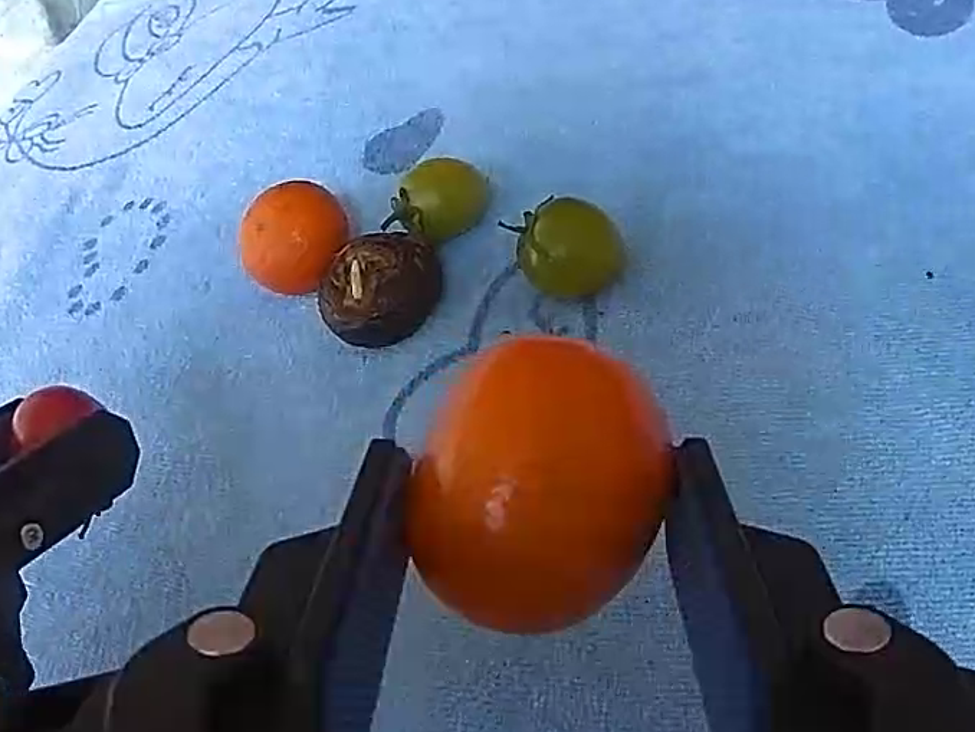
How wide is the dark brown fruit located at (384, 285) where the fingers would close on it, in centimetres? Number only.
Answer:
4.0
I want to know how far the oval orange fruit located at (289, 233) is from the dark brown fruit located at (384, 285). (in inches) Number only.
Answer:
1.7
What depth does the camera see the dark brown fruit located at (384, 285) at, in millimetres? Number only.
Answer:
267
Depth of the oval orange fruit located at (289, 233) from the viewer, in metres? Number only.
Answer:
0.284
